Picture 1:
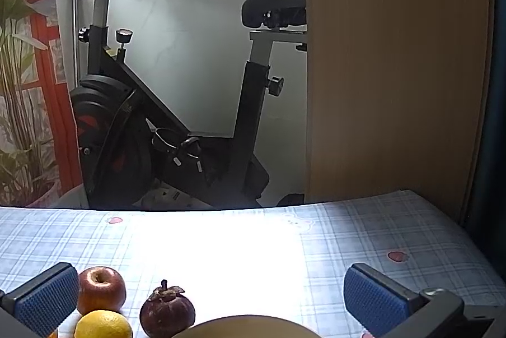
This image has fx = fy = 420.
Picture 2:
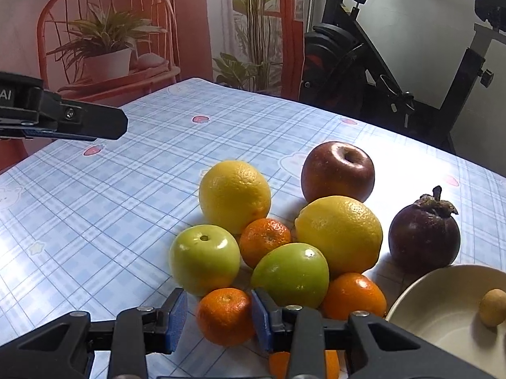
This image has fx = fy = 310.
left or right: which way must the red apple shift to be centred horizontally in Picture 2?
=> Left.
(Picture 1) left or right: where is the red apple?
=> Left.
